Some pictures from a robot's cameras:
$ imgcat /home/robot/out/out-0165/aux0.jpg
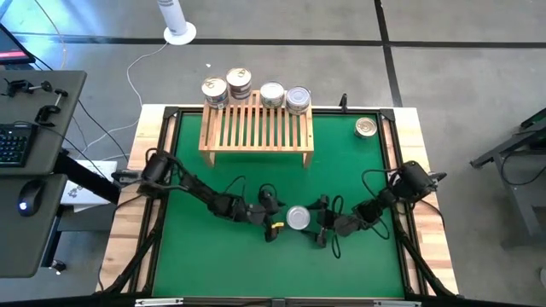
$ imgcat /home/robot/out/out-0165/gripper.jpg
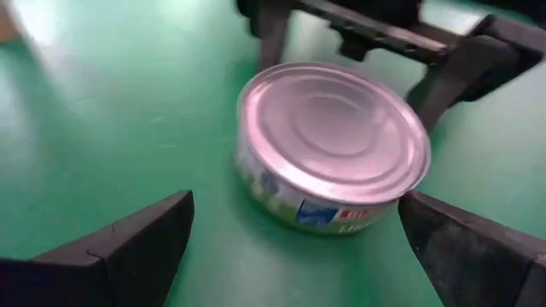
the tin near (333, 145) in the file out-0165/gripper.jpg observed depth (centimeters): 11
